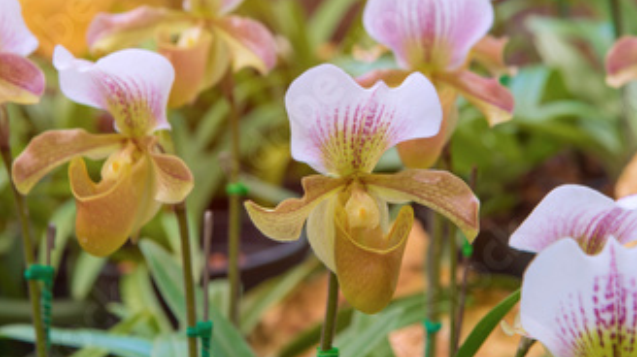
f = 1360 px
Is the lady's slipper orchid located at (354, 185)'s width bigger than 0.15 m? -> No
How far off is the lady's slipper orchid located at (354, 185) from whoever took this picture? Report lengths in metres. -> I'd say 0.48 m.
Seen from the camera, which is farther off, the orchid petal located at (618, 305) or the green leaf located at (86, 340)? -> The green leaf sits farther back.
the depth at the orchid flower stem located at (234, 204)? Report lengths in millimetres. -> Looks like 642 mm.
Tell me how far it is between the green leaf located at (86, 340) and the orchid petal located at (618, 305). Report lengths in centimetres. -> Roughly 34 cm.
